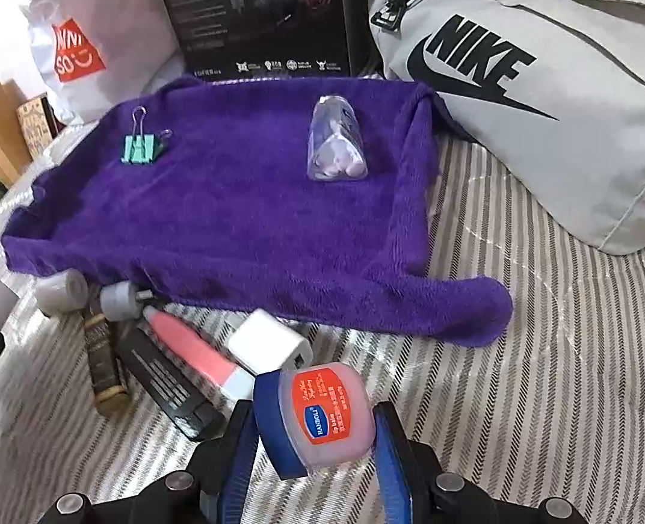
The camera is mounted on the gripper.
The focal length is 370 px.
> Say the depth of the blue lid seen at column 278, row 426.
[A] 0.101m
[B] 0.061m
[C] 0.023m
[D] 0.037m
A
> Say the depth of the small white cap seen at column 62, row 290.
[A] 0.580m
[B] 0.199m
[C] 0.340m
B
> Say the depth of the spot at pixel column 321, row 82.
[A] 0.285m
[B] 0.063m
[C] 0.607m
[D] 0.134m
A
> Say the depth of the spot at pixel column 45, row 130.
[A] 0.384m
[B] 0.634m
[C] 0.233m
B
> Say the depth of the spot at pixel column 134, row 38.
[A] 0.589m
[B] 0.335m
B
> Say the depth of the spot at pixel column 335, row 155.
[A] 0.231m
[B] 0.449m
A
